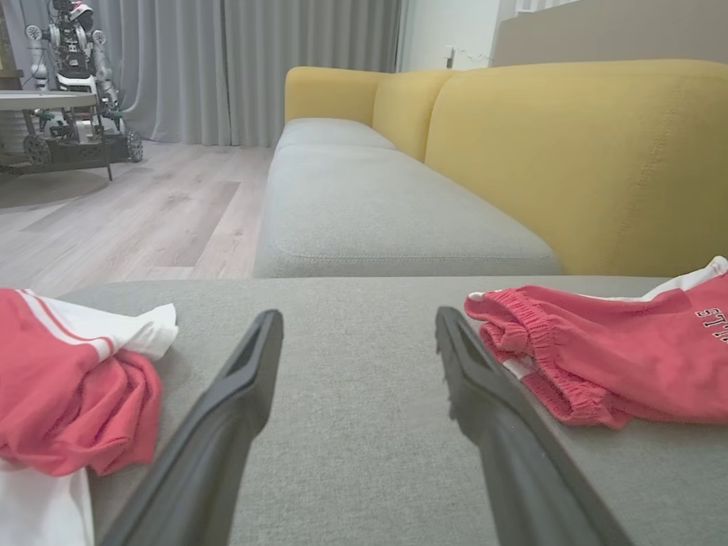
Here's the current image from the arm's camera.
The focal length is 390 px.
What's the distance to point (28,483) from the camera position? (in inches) 7.3 in
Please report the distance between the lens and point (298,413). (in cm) 26.3 cm
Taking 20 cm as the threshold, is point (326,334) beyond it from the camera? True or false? true
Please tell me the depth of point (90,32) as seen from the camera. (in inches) 90.4 in
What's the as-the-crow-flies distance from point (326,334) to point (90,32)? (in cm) 295.6 cm
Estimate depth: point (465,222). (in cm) 76.0 cm
